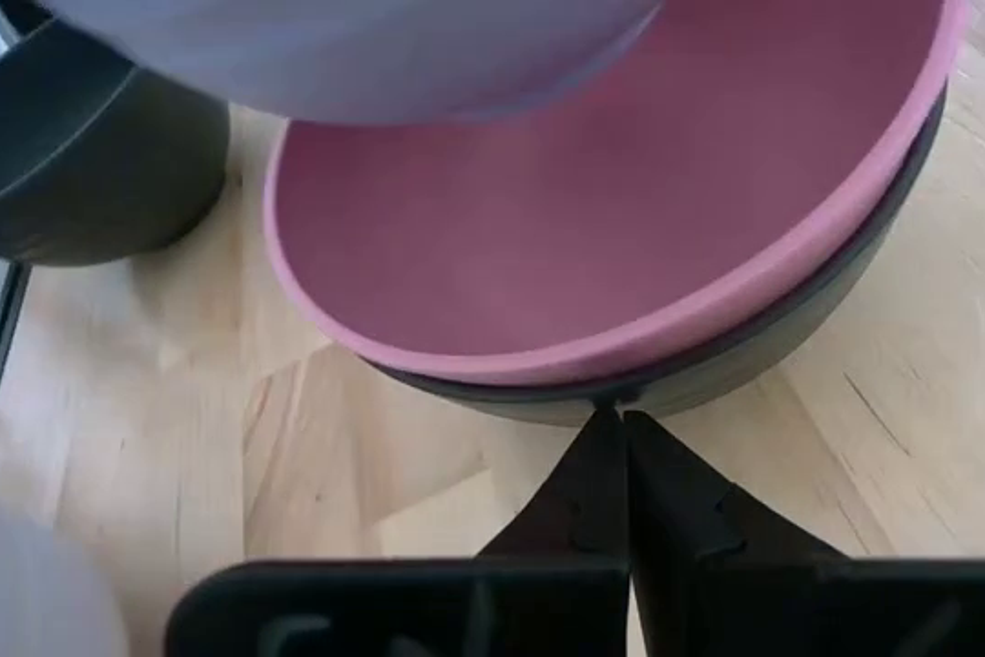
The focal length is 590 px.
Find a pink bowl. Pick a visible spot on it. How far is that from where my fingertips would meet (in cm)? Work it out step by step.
Where the fingertips would meet: pixel (633, 434), depth ≈ 10.9 cm
Pink bowl: pixel (531, 249), depth ≈ 17.0 cm
Forward = object depth - fingertip depth = 17.0 - 10.9 = 6.1 cm
Right of the fingertips ≈ -2.3 cm
Down from the fingertips ≈ -4.3 cm
Total distance = sqrt(forward^2 + right^2 + down^2) = sqrt(6.1^2 + (-2.3)^2 + (-4.3)^2) = 7.8 cm
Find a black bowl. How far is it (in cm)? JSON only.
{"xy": [670, 385], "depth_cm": 10.3}
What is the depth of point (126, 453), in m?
0.241
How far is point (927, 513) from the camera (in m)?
0.138
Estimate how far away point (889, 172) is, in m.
0.088
